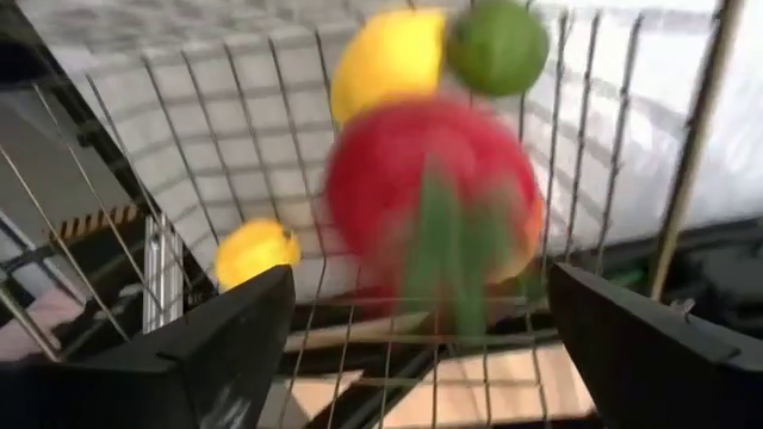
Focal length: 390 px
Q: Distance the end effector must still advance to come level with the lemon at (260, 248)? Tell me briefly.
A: 13.1 centimetres forward.
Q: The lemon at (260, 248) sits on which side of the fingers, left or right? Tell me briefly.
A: For the lemon at (260, 248), it's left.
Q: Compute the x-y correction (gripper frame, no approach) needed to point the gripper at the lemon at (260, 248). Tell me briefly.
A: You'd move 9.2 centimetres left and 5.1 centimetres down.
